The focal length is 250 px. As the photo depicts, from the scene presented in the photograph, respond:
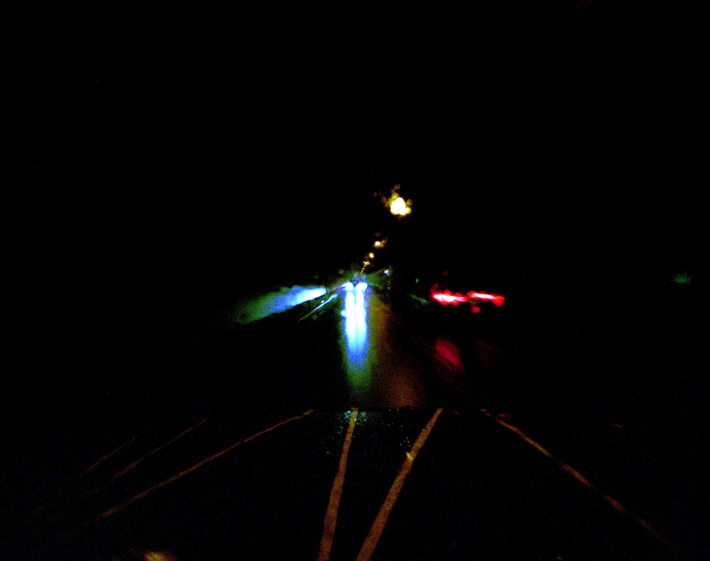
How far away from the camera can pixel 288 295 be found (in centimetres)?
1302

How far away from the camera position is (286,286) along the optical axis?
42.6ft

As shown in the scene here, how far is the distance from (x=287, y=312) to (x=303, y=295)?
4.39 m

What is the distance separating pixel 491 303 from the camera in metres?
6.10

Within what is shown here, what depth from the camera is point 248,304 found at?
819 centimetres

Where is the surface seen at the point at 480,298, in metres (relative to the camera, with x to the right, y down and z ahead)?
(3.08, 0.37, 6.16)

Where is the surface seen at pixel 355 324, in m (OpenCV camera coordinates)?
(-0.05, 1.56, 9.51)

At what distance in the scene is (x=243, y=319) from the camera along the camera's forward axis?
7.78 m

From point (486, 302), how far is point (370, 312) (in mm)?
7140

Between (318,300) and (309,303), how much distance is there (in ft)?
5.94

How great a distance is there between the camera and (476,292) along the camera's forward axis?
6.36 m

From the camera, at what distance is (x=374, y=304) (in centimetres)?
1698

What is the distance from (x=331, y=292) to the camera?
104 ft

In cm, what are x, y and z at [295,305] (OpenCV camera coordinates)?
(-342, 124, 1404)

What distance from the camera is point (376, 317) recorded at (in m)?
11.0
